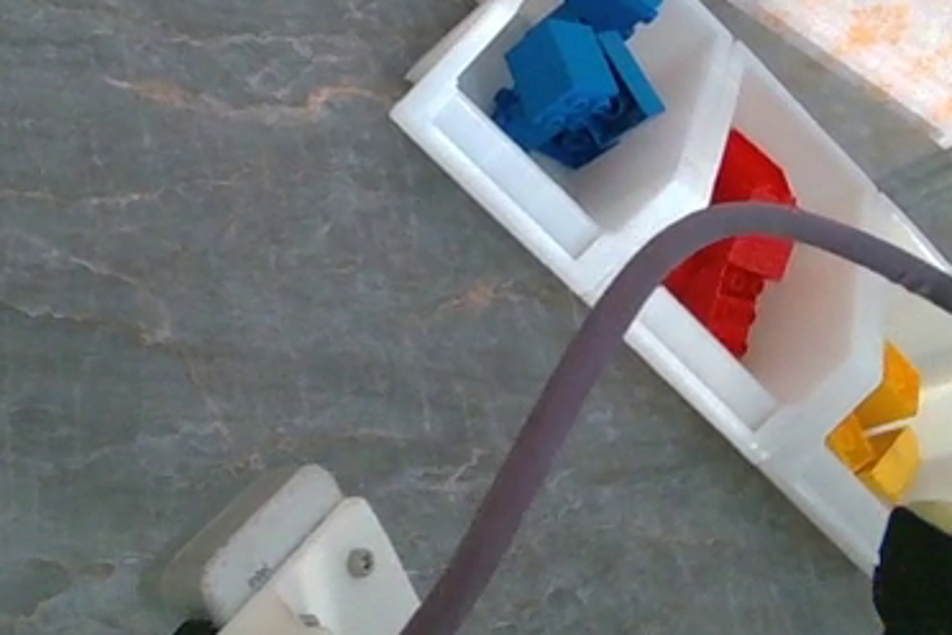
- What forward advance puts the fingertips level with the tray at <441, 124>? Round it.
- Only counting the approach direction, the tray at <441, 124> is forward of the fingertip plane by 0.33 m.
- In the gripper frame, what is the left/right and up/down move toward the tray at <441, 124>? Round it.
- To line the gripper up with the tray at <441, 124> in its own frame, it should move 0.03 m right and 0.09 m down.
